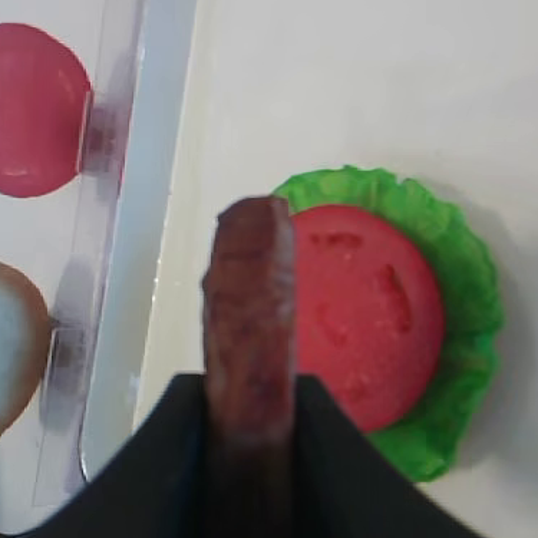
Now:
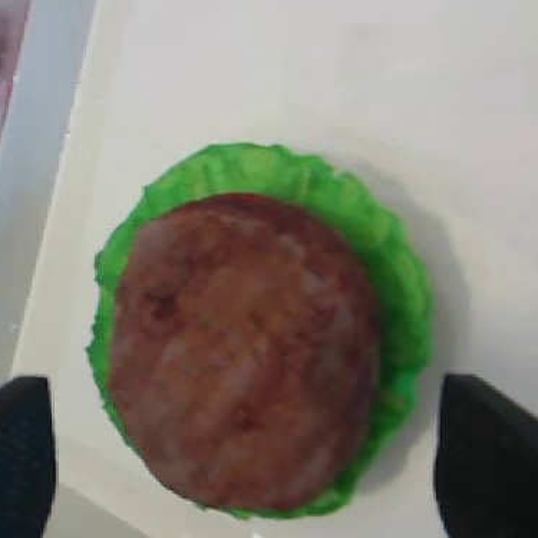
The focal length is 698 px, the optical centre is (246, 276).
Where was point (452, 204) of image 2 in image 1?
[503, 194]
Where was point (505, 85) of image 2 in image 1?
[534, 90]
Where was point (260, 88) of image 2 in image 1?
[328, 128]
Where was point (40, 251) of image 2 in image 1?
[154, 296]
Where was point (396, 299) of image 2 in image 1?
[463, 274]
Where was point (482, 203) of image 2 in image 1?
[529, 189]
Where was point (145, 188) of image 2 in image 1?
hidden
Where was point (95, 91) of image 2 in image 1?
[191, 155]
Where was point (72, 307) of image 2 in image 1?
[185, 339]
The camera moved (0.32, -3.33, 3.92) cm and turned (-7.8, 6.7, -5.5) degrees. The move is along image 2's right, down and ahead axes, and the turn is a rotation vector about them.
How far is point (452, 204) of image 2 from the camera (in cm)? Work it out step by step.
In image 1: (503, 194)
Lens distortion: small
With the camera's turn undone = (503, 194) rotated by (7.8, -6.7, 5.5) degrees = (429, 121)
Disparity in y = 121 - 204 = -83 px
Pixels from centre = 121 - 276 = -155 px
Depth = (focal length × move down - pixels from centre × move ahead) / disparity = (698 × (-3.33) - (-155) × 3.92) / (-83) = (-2324.34 - (-607.6)) / (-83) = -1716.74 / (-83) = 20.7 cm
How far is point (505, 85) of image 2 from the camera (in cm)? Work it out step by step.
In image 1: (534, 90)
Lens distortion: small
With the camera's turn undone = (534, 90) rotated by (7.8, -6.7, 5.5) degrees = (473, 19)
Disparity in y = 19 - 85 = -66 px
Pixels from centre = 19 - 276 = -257 px
Depth = (focal length × move down - pixels from centre × move ahead) / disparity = (698 × (-3.33) - (-257) × 3.92) / (-66) = (-2324.34 - (-1007.44)) / (-66) = -1316.9 / (-66) = 20.0 cm
